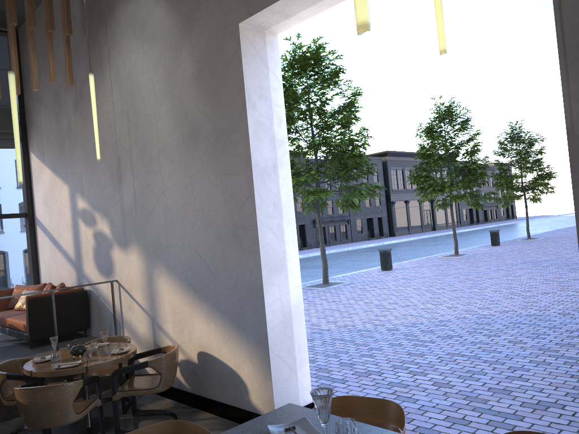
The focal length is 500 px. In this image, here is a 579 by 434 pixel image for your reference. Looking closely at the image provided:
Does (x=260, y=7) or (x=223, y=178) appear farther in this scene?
(x=223, y=178)

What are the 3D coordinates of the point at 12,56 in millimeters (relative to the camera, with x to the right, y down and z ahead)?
(-3562, -2066, 6441)

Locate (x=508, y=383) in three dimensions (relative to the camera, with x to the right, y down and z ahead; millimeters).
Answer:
(2408, 1835, 5526)

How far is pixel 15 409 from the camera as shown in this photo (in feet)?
18.9

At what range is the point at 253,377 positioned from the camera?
4798 millimetres

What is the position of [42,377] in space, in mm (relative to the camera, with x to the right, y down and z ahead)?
(-2332, 1511, 4728)

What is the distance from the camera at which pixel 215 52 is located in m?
4.93

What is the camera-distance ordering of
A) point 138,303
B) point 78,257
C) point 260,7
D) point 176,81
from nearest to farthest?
point 260,7
point 176,81
point 138,303
point 78,257

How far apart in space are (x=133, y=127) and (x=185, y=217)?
5.04 feet

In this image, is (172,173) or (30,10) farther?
(30,10)

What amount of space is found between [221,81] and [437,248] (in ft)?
83.1

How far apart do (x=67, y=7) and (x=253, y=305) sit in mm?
5054

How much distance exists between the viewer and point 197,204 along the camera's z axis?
5301mm

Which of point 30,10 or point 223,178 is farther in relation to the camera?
point 30,10

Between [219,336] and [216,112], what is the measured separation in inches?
89.7

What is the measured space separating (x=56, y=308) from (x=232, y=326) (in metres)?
3.44

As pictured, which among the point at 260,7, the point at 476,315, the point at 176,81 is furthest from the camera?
the point at 476,315

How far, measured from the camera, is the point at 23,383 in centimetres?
542

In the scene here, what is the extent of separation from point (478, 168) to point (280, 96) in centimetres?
1748

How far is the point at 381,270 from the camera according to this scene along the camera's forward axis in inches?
719

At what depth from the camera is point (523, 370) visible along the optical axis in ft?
19.3

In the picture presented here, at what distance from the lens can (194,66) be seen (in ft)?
17.1

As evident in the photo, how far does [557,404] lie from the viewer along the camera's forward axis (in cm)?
482
